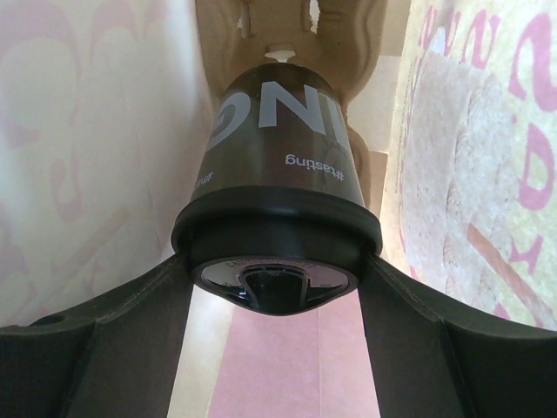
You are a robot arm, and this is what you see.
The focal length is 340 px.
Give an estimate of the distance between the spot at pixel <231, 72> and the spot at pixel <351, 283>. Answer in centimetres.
15.1

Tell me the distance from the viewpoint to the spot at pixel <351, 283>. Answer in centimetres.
14.0

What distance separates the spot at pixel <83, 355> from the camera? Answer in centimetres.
6.4

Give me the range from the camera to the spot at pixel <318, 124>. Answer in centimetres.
16.3

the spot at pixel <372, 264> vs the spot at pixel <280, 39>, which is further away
spot at pixel <280, 39>

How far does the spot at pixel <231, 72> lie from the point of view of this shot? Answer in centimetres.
21.5

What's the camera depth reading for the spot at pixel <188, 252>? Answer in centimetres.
13.8

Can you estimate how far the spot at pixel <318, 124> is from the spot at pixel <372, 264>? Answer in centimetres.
7.4

